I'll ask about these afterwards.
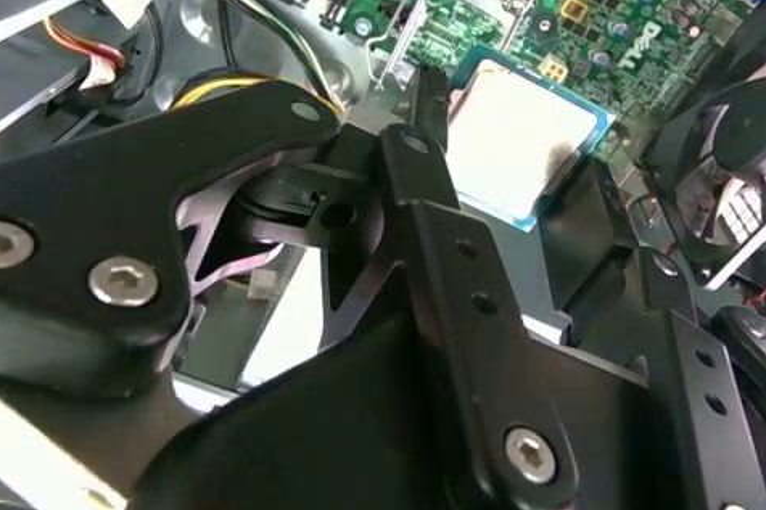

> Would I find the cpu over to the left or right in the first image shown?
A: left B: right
B
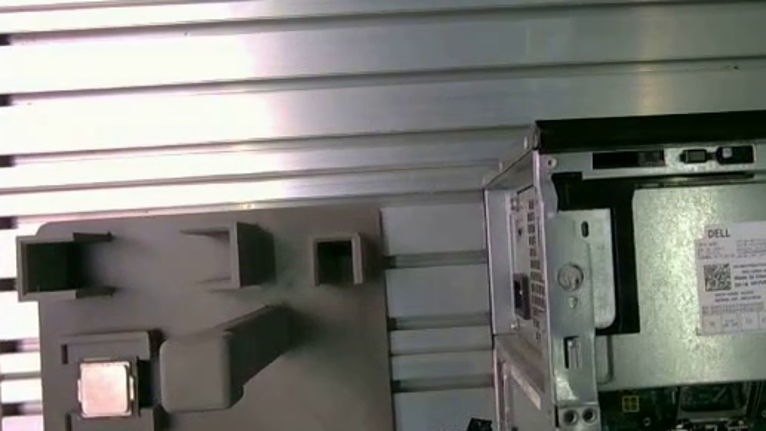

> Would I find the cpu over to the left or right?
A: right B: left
B
